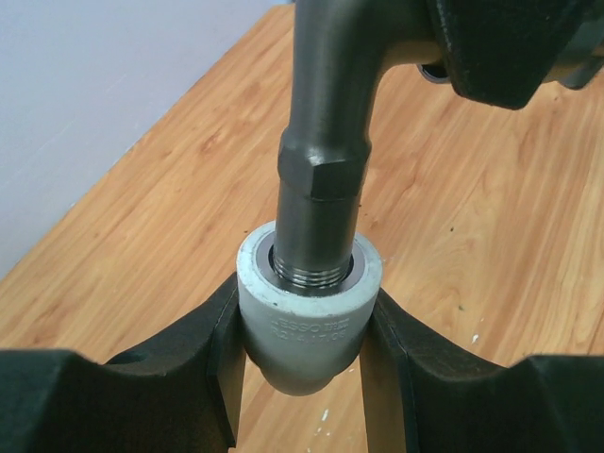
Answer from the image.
What distance separates pixel 493,353 from the camera? (Unit: centimeters) Roughly is fine.
29 cm
What's the distance from my viewpoint to pixel 303,297? (Unit: centimeters) Roughly is fine.
10 cm
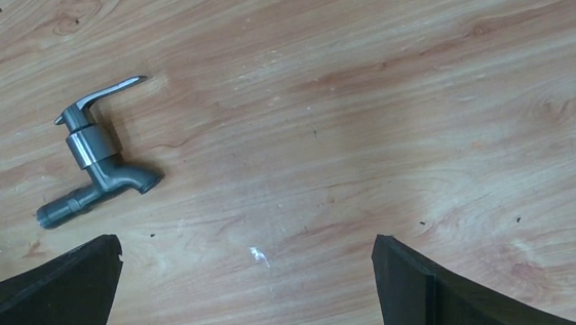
What distance separates pixel 90,118 from the camera? (Unit: centimeters) Roughly is fine.
31 cm
What's the distance from my viewpoint to pixel 359,201? (Unit: centimeters) Roughly is fine.
28 cm
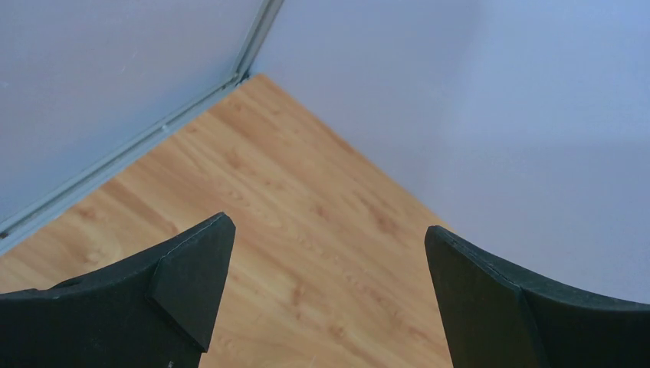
What distance separates pixel 499,286 from the camera? (Unit: centimeters) Roughly is fine.
9 cm
What's the distance from my viewpoint to pixel 468,298? (Unit: centimeters) Roughly is fine.
11 cm
